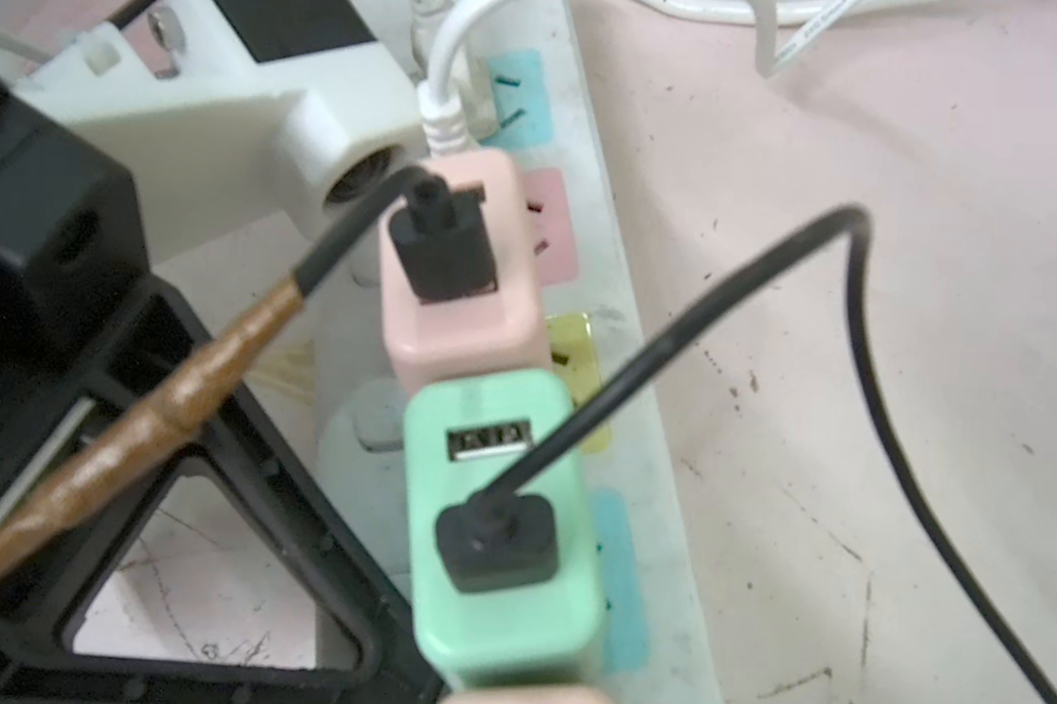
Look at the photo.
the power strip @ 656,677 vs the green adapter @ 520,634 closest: The green adapter.
